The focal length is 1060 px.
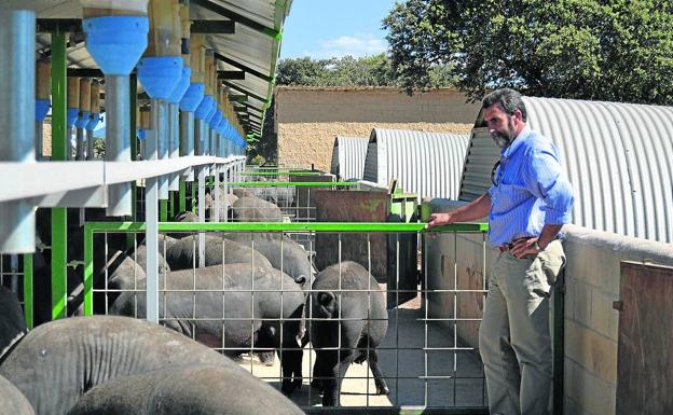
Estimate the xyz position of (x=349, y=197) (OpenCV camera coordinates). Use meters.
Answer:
(0.18, -0.13, 14.30)

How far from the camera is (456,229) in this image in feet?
22.6

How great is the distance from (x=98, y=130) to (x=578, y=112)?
52.1ft

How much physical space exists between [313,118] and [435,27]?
13777 mm

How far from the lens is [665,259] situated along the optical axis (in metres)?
5.07

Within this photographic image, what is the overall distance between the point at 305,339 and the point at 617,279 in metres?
4.05

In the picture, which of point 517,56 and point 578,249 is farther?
point 517,56

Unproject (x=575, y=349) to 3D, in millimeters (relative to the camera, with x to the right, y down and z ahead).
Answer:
(1431, 853, 6336)

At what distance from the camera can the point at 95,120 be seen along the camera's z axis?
1853 centimetres

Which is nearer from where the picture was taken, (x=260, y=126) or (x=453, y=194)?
(x=453, y=194)

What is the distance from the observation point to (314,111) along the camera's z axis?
45.7 meters

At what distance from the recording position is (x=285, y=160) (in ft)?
151

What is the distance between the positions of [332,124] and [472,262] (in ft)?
119

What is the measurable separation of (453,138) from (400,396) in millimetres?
19657

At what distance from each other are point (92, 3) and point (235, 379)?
5.15 ft

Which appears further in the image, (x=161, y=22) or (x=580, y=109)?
(x=580, y=109)

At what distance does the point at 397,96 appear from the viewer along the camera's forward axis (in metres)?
45.9

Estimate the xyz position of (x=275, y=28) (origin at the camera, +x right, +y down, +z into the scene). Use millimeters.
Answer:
(-573, -1683, 9945)

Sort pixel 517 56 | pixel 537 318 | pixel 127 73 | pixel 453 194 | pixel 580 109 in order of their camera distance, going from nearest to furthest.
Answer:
pixel 127 73
pixel 537 318
pixel 580 109
pixel 453 194
pixel 517 56

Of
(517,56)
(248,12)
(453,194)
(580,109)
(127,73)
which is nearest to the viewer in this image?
(127,73)

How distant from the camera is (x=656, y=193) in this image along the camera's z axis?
438 inches

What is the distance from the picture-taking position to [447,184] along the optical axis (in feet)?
86.4

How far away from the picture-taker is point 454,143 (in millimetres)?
27438
